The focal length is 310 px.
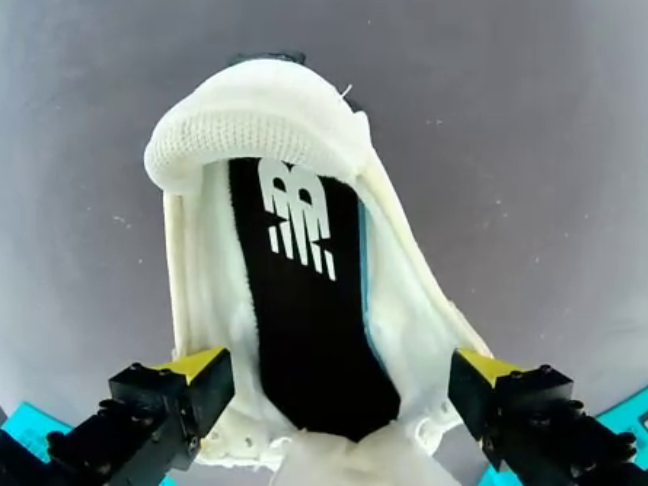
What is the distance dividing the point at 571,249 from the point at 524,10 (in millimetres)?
178

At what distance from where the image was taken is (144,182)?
17.8cm

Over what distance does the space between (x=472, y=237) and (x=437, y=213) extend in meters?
0.030

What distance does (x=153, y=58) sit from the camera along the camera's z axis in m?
0.154

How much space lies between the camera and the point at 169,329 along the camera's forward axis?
0.692 feet

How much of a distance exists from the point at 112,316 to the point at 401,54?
0.289m

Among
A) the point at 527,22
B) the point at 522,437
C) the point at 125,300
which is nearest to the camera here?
the point at 522,437

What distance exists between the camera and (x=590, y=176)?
0.159 m

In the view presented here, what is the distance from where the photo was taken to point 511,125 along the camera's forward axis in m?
0.156

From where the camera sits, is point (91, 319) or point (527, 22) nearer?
point (527, 22)

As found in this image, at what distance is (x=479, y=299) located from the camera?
0.190 metres

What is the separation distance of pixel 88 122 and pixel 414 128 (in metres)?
0.230

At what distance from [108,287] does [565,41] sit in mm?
396

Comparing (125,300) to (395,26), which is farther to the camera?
(125,300)

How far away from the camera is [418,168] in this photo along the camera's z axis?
168mm

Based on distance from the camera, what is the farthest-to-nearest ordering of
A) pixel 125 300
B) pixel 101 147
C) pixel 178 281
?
pixel 125 300, pixel 101 147, pixel 178 281

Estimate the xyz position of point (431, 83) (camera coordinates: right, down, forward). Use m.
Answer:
(0.061, -0.092, 0.153)

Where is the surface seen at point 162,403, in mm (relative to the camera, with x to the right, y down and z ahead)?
(-40, 40, 61)

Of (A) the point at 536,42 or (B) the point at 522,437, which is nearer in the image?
(B) the point at 522,437

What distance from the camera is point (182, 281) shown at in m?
0.101

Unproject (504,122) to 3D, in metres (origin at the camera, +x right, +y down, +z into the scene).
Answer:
(0.110, -0.074, 0.156)

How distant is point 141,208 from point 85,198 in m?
0.061

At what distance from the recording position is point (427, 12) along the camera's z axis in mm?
139
